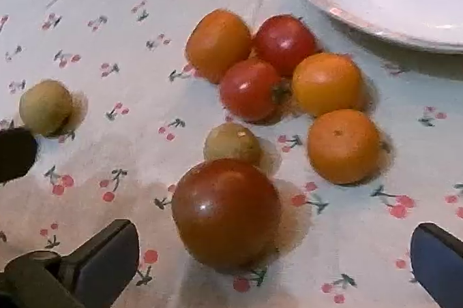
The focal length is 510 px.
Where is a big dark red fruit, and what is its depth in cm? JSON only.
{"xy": [227, 213], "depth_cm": 17.4}
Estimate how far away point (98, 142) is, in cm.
24.3
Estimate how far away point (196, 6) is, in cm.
30.4
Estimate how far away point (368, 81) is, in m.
0.252
